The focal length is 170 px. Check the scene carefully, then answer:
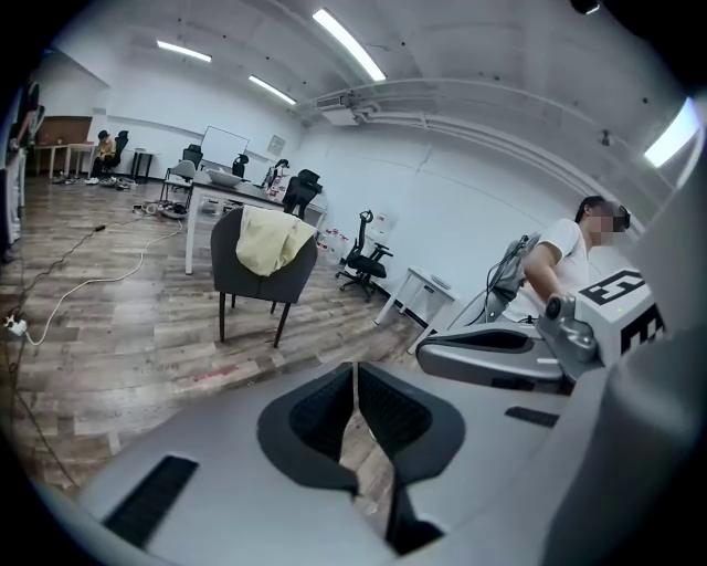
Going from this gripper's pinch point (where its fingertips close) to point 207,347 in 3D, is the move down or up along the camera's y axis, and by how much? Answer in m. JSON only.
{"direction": "down", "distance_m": 0.310}

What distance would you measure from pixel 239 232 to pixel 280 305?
96.9 centimetres

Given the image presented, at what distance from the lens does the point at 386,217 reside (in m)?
2.511

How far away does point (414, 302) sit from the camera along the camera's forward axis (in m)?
2.435

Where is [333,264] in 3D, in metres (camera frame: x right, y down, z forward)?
(-0.342, -0.303, 2.847)

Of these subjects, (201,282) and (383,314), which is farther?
(383,314)

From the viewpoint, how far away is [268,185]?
3.819 m

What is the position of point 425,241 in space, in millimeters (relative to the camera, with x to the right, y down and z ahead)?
(1079, -605, 2323)

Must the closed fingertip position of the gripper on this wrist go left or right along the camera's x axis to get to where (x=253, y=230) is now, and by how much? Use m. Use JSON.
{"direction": "left", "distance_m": 0.312}

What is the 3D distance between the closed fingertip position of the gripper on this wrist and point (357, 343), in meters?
1.366

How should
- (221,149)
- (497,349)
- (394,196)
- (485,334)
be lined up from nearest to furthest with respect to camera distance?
(497,349)
(485,334)
(394,196)
(221,149)

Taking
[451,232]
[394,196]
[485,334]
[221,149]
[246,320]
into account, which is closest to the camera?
[485,334]

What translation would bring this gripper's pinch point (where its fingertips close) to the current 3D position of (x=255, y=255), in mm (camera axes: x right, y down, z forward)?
(-314, -137, 371)

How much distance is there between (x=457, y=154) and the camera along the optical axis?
1.970 m

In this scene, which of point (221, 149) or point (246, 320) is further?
point (221, 149)

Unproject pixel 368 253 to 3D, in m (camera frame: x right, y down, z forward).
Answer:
(0.247, -0.459, 2.641)

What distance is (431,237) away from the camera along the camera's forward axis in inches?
89.63

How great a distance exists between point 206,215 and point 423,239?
3565 mm

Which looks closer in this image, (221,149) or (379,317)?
(379,317)

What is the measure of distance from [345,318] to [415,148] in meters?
3.024

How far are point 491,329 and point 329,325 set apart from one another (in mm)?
1391

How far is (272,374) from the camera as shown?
807 mm

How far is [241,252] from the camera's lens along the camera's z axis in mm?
468

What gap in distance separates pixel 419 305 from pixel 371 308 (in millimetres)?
820

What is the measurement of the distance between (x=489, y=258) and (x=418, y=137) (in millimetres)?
2404

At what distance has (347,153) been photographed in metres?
3.225

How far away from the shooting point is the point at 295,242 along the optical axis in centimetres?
51.9
